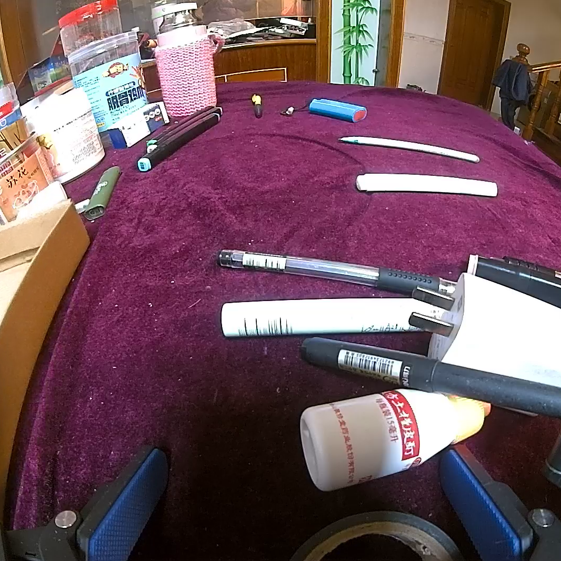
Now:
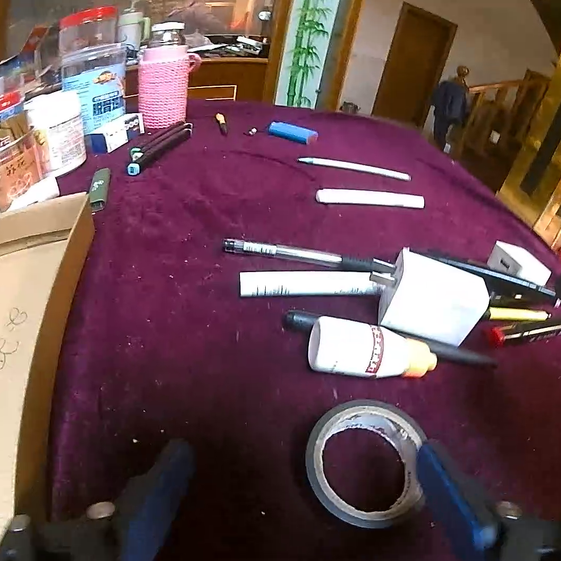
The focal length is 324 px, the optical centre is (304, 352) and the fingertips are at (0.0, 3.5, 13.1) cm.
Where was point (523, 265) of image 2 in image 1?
out of view
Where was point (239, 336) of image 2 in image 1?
[217, 398]
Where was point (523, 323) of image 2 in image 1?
out of view
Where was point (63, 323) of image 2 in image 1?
[32, 359]
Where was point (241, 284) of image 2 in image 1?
[223, 321]
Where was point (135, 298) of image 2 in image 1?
[106, 333]
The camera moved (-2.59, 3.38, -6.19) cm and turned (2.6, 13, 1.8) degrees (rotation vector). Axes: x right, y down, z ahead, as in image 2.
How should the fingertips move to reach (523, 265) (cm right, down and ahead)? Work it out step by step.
In image 1: out of view, so can't triangulate
Depth by eye ≈ 21.9 cm
Right of the camera ≈ 18.4 cm
Down from the camera ≈ -7.3 cm
From the fingertips = (right, down, depth) - fingertips = (18.4, -7.3, 21.9) - (0.0, 3.5, 13.1) = (18.4, -10.8, 8.8) cm
Between the fingers? no
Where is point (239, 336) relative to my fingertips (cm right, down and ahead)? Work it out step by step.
In image 1: (217, 398)
Lens distortion: small
Without the rotation = (217, 398) rotated by (-2.6, -13, -1.8) degrees = (132, 422)
Parallax in x = 132 - 239 = -107 px
Pixels from centre = 132 - 304 = -172 px
Depth = (focal length * move right - pixels from centre * move ahead) / parallax = (324 * (-2.59) - (-172) * (-6.19)) / (-107) = (-839.16 - 1064.68) / (-107) = -1903.84 / (-107) = 17.8 cm
Right of the camera = (x - centre x) * depth / focal length = (239 - 304) * 17.8 / 324 = -3.6 cm
Down from the camera = (y - centre y) * depth / focal length = (336 - 352) * 17.8 / 324 = -0.9 cm
From the fingertips = (right, down, depth) - fingertips = (-3.6, -0.9, 17.8) - (0.0, 3.5, 13.1) = (-3.6, -4.4, 4.7) cm
Between the fingers? no
